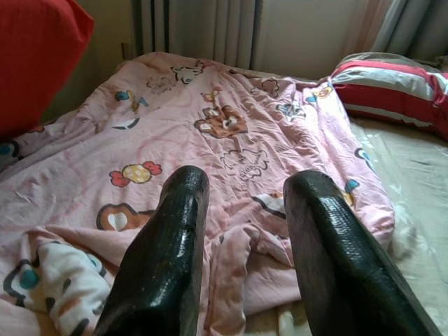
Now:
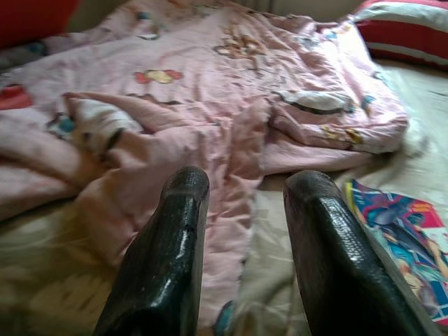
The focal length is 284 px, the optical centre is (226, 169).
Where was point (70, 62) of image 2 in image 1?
[40, 177]
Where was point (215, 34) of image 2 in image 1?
[197, 104]
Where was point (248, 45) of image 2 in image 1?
[230, 118]
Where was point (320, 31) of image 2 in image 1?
[301, 91]
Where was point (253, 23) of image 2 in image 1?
[234, 85]
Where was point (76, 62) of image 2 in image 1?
[47, 175]
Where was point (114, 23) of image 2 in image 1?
[92, 108]
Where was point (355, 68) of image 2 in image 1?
[337, 142]
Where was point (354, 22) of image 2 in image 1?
[333, 84]
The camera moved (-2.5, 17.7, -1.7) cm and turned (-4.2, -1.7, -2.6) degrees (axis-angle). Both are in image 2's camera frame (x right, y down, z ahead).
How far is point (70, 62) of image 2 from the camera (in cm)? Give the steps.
In image 1: (40, 177)
Lens distortion: small
Corrected for the turn = (40, 177) rotated by (4.2, 1.7, 2.6) degrees = (52, 148)
Disparity in y = 148 - 62 = 86 px
Pixels from centre = 148 - 169 = -21 px
Depth = (focal length × move down - pixels from centre × move ahead) / disparity = (284 × 17.7 - (-21) × (-1.7)) / 86 = (5026.8 - 35.7) / 86 = 4991.1 / 86 = 58.0 cm
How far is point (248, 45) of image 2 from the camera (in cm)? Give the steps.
In image 1: (230, 118)
Lens distortion: small
Corrected for the turn = (230, 118) rotated by (4.2, 1.7, 2.6) degrees = (241, 97)
Disparity in y = 97 - 45 = 52 px
Pixels from centre = 97 - 169 = -72 px
Depth = (focal length × move down - pixels from centre × move ahead) / disparity = (284 × 17.7 - (-72) × (-1.7)) / 52 = (5026.8 - 122.4) / 52 = 4904.4 / 52 = 94.3 cm
